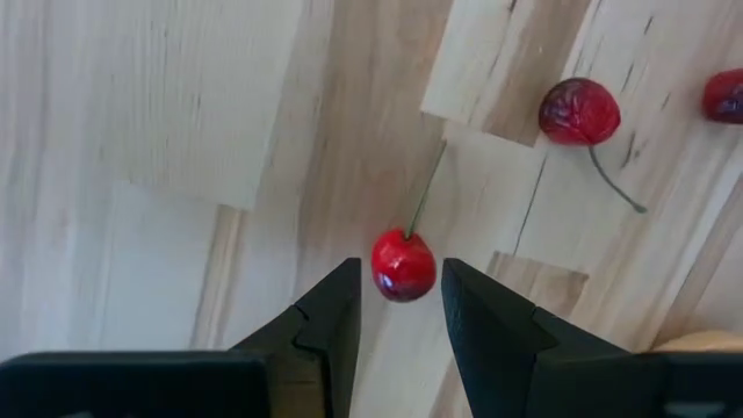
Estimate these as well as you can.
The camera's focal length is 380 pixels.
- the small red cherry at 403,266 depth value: 113 mm.
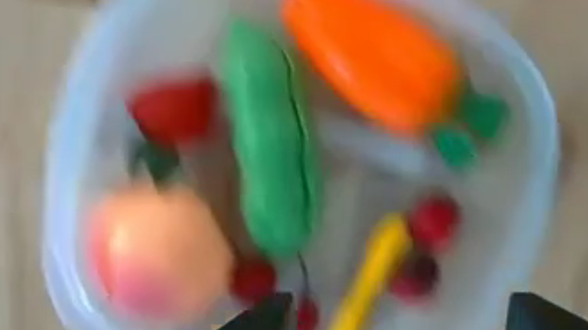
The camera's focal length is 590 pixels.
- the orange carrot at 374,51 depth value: 199 mm.
